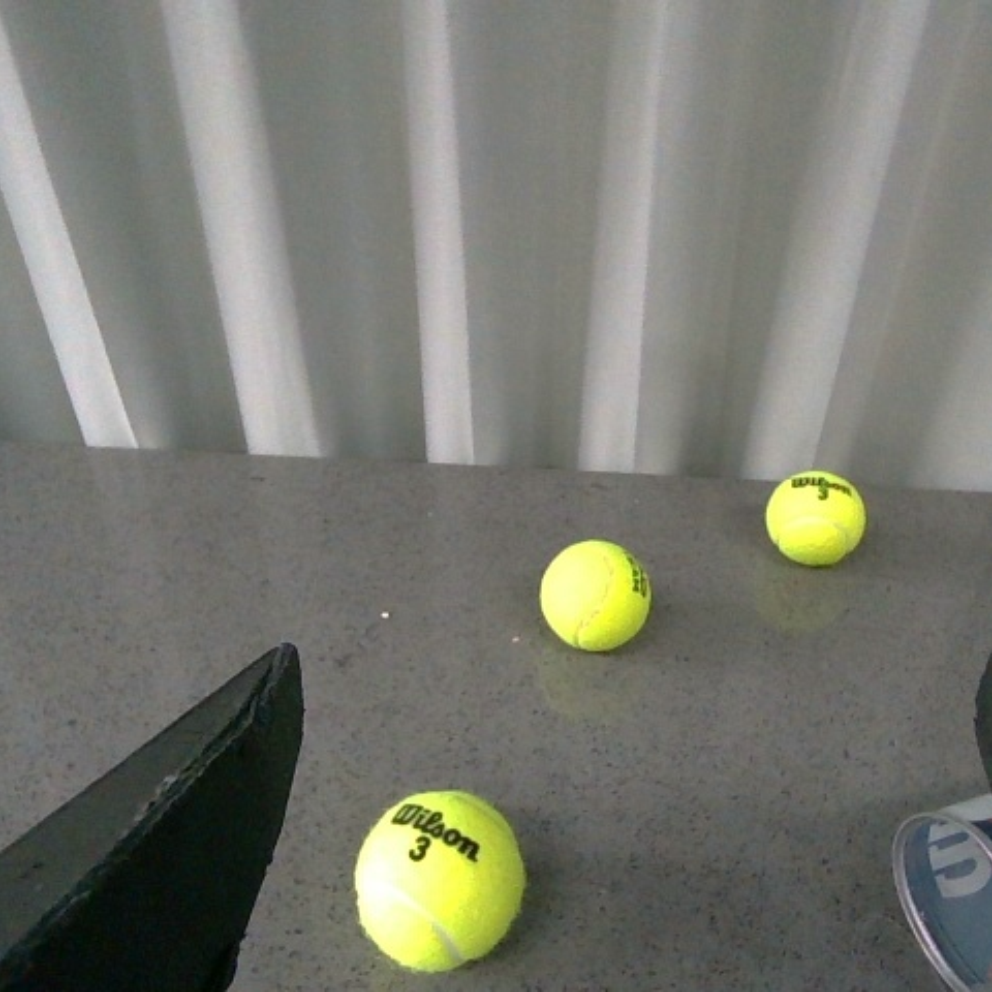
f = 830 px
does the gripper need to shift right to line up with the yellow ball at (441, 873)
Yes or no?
No.

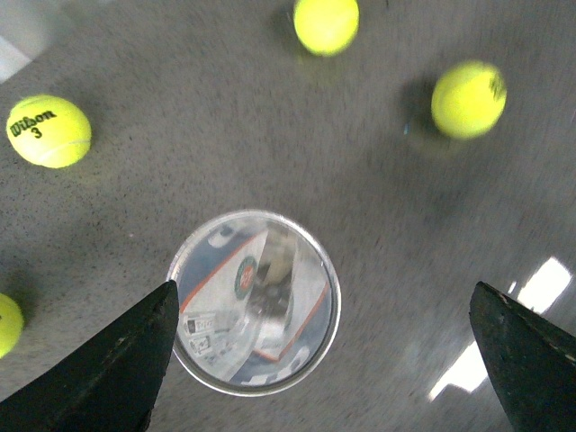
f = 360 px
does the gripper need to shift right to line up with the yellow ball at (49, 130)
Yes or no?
No.

